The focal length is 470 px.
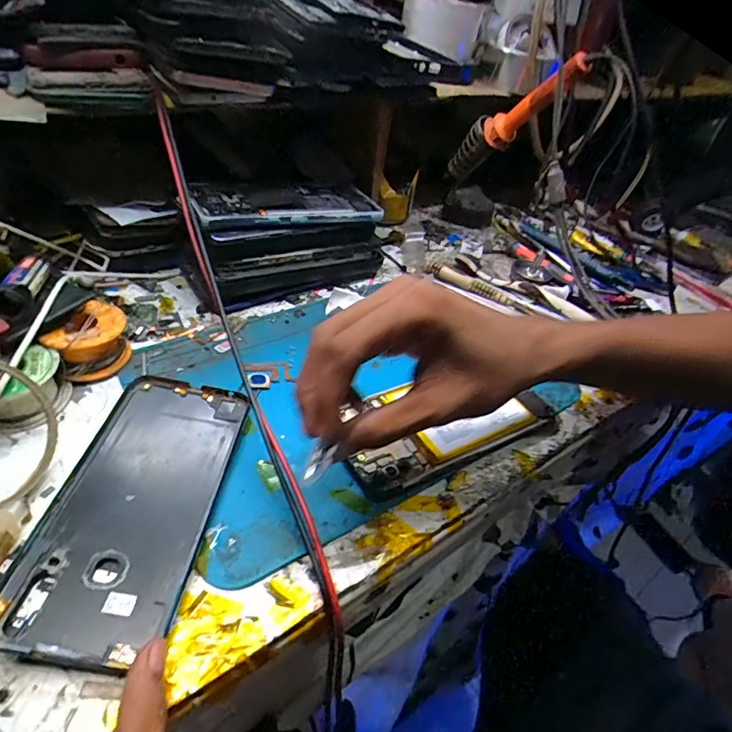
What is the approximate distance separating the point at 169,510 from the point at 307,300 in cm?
23.0

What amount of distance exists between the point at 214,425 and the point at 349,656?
161mm

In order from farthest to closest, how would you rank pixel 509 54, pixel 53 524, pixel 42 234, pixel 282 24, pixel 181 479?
pixel 509 54 → pixel 42 234 → pixel 282 24 → pixel 181 479 → pixel 53 524

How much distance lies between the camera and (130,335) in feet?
1.141

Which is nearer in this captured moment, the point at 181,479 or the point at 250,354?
the point at 181,479

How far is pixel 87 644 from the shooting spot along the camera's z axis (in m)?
0.193

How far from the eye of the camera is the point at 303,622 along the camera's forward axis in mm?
218

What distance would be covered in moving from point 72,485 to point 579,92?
649 millimetres

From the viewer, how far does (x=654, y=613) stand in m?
1.128

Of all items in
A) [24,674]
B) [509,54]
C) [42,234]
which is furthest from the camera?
[509,54]

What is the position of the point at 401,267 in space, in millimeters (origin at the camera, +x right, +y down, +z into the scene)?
(37, -103, 489)

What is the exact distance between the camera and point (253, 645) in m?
0.205

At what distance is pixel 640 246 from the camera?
1.838ft

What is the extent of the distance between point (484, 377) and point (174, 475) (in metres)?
0.177

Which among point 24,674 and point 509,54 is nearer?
point 24,674

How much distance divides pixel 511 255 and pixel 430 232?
9.9 centimetres

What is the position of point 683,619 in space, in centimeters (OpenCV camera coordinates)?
(74.5, 59.5, 111.8)

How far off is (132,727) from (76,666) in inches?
1.73

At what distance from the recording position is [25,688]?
183 mm

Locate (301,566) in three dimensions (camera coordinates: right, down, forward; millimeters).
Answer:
(-33, 101, 235)

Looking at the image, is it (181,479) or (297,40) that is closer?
(181,479)

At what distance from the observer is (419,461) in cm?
28.4

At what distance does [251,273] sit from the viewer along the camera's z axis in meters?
0.378
